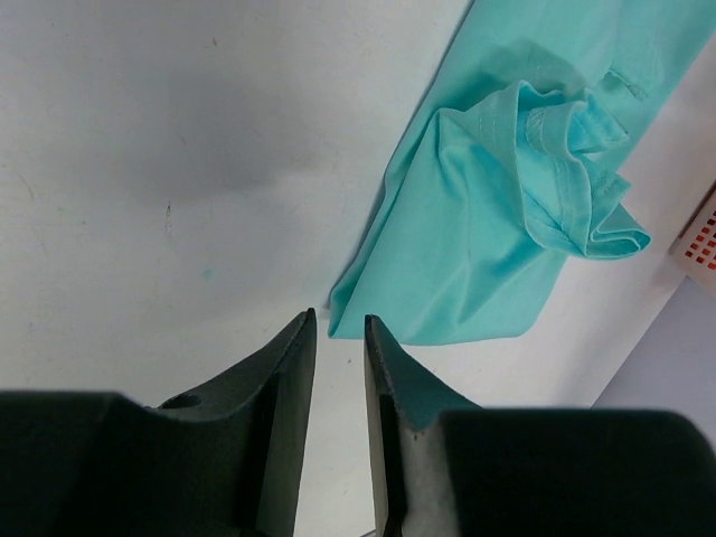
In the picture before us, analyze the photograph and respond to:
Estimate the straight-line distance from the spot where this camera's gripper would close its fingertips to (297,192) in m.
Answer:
0.078

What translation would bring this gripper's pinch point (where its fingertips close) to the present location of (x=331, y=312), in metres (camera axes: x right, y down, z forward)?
(-0.008, 0.005, 0.094)

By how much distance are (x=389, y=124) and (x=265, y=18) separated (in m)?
0.075

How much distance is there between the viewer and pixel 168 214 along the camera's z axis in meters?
0.174

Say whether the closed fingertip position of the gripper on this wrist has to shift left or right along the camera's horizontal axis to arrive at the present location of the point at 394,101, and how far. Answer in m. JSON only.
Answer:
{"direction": "right", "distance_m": 0.024}

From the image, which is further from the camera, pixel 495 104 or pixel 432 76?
pixel 432 76

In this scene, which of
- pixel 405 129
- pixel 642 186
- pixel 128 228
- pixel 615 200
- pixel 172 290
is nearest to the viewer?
pixel 128 228

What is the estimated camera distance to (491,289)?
274 mm

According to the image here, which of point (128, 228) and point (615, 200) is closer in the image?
point (128, 228)

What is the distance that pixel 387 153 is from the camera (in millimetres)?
218

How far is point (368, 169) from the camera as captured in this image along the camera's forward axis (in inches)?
8.52

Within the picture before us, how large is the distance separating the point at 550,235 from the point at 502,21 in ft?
0.417

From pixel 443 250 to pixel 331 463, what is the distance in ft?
0.712

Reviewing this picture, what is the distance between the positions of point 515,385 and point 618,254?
245 mm

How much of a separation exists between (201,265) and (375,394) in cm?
13.2

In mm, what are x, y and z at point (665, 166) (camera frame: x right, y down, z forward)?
(285, -97, 400)

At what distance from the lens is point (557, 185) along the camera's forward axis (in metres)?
0.239

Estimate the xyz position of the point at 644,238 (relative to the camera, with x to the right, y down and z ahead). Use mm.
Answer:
(193, -22, 291)

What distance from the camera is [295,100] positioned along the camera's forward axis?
0.583 feet

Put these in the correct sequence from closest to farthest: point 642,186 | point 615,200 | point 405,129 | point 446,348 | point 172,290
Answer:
point 172,290
point 405,129
point 615,200
point 446,348
point 642,186

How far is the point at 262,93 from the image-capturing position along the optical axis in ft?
0.555

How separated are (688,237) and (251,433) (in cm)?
61.6

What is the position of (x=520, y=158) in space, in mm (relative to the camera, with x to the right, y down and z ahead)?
(81, -56, 216)

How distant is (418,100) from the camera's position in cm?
21.0

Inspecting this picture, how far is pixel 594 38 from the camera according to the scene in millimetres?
217

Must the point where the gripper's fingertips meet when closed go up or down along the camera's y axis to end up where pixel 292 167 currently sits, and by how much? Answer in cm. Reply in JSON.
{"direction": "up", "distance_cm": 6.4}

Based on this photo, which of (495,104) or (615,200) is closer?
(495,104)
